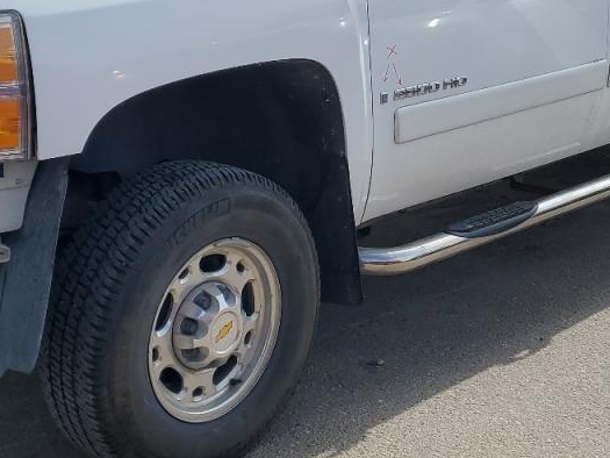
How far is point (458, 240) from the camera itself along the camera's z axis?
12.6ft

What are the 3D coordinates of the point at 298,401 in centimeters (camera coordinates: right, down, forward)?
(-2, 54, 379)

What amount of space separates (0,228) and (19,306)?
190mm

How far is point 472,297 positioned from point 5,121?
2554 millimetres

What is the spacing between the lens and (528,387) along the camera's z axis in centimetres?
392

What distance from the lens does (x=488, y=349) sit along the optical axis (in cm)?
424

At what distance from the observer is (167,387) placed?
320 cm

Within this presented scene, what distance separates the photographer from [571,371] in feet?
13.3

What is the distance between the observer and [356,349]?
4.21 meters

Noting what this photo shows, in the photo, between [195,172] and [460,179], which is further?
[460,179]

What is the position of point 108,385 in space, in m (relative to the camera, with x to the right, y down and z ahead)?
(-0.48, 0.38, 2.90)

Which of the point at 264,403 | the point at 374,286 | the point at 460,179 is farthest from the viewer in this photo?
the point at 374,286

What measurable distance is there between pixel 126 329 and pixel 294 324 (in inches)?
25.2

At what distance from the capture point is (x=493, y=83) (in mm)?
3851

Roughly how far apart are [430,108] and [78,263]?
1.30m

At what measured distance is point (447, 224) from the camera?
5511 mm

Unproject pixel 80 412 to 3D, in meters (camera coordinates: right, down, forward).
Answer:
(-0.55, 0.45, 2.94)

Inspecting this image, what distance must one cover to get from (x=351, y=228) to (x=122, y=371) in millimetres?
876

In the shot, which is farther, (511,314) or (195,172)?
(511,314)

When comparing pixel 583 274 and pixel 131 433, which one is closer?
pixel 131 433

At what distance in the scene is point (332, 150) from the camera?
338 cm

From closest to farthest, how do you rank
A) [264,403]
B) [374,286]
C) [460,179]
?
1. [264,403]
2. [460,179]
3. [374,286]

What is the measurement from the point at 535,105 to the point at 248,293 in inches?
54.5
